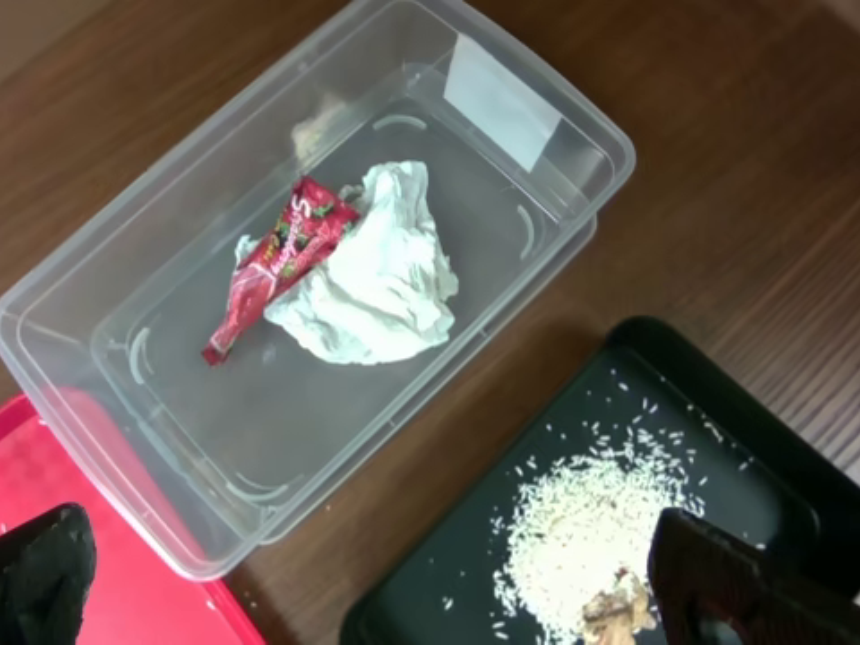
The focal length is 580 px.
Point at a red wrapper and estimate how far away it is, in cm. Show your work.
Pixel: (280, 260)
Edges: (210, 364), (332, 194)
Size in the image = sqrt((332 - 210)**2 + (364 - 194)**2) = 209 px
Physical size ~ 13.7 cm
Distance from the camera = focal length * physical size / size in the image = 580 * 13.7 / 209 = 38.0 cm
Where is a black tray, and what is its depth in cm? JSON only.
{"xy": [807, 484], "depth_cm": 35.3}
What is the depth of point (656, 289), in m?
0.40
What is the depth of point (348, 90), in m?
0.40
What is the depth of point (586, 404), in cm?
37.7
